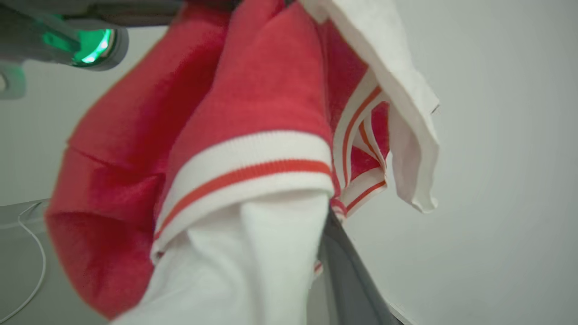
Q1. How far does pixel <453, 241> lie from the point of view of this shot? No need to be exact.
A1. about 52 centimetres

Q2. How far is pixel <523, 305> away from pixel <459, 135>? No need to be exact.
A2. about 40 centimetres

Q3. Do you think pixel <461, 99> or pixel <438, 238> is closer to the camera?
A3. pixel <461, 99>

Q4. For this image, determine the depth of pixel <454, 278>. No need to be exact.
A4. about 53 centimetres

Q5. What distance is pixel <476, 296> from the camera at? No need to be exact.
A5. about 50 centimetres

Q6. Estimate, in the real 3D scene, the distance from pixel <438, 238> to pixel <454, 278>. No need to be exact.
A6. about 11 centimetres

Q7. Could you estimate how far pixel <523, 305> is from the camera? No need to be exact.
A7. about 44 centimetres

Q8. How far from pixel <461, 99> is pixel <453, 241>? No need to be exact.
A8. about 33 centimetres

